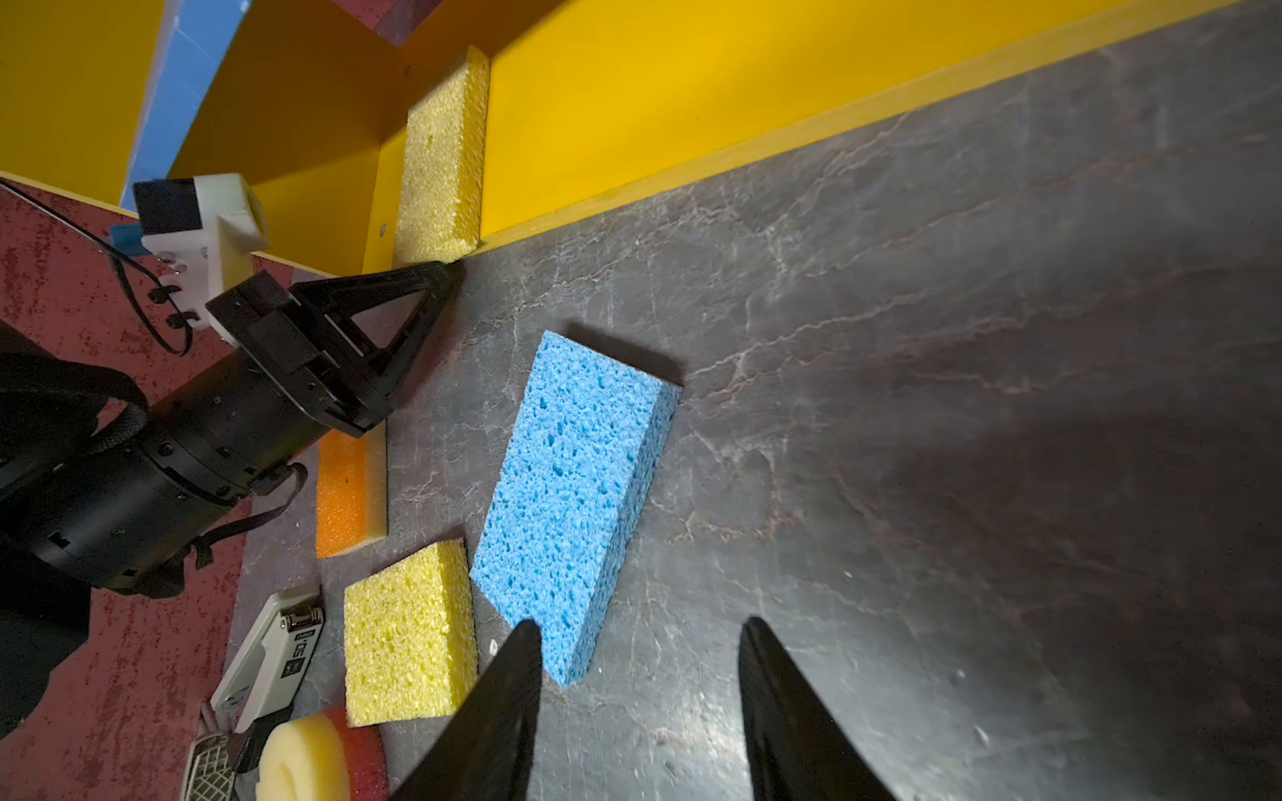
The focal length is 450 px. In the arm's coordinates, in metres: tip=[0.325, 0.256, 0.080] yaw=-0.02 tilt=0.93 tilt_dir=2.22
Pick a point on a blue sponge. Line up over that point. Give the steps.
Blue sponge: pixel (575, 498)
Spot straight below the gripper: (767, 596)
Error right in the picture ≈ -0.075 m
Error up in the picture ≈ 0.029 m
Picture right, in the arm's axes = (cos(yaw), sin(yaw)) = (cos(-0.02), sin(-0.02)) = (1.000, -0.020)
Picture up, in the arm's axes = (-sin(yaw), cos(yaw)) = (0.020, 1.000)
Move = error right · picture right + error up · picture up = -0.075 · (1.000, -0.020) + 0.029 · (0.020, 1.000) = (-0.074, 0.031) m
Target = tip + move = (0.325, 0.256) + (-0.074, 0.031) = (0.251, 0.287) m
Length of the move = √((-0.074)² + 0.031²) = 0.080 m
Lined up before moving (within 0.02 m)? 0.080 ≥ 0.02, so no
